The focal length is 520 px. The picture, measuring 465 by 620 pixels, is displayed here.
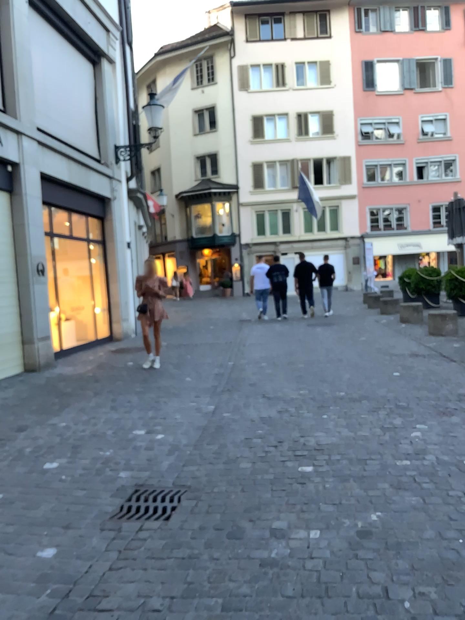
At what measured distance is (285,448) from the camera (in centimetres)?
391

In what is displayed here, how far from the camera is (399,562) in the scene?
7.54 ft

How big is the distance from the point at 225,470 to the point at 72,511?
103 cm

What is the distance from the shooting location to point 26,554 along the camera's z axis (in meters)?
2.61

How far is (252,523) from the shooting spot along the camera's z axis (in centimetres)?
276

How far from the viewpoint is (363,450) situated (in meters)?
3.73

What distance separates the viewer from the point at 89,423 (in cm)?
484

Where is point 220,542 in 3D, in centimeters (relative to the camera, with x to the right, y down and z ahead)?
(-6, 119, 259)

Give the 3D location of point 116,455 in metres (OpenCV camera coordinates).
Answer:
(-0.89, 1.17, 4.01)

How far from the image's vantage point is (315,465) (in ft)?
11.6

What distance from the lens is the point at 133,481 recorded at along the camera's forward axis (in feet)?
11.4

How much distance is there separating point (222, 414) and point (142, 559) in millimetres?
2459

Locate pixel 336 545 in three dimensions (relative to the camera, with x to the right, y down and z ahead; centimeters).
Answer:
(50, 115, 247)

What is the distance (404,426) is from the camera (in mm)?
4207

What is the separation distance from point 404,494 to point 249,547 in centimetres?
103
